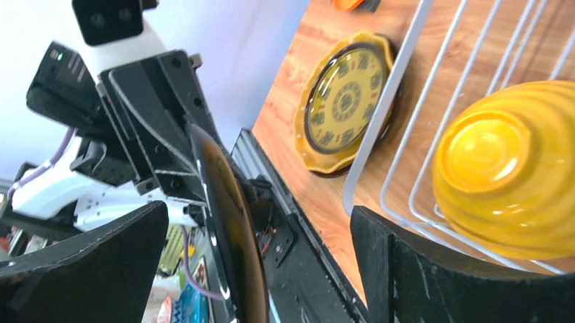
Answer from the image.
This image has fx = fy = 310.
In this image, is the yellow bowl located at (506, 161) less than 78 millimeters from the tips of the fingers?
Nope
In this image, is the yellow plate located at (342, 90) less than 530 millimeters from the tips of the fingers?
Yep
